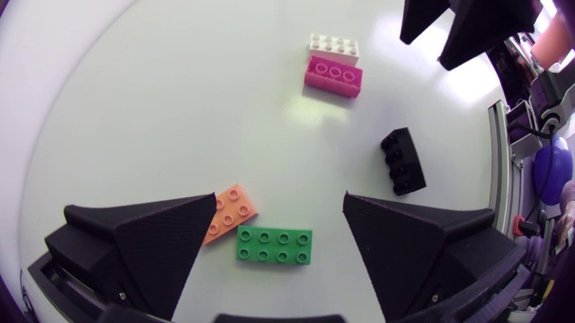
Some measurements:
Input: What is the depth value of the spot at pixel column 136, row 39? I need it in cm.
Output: 28.7 cm
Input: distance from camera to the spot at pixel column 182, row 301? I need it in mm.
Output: 150 mm
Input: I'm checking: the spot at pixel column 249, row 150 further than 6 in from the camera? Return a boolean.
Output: true
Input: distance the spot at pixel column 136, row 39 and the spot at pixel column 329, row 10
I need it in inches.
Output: 14.4 in
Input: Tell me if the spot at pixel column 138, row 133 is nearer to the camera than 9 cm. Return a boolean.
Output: false
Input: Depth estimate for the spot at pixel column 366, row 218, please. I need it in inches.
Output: 3.1 in
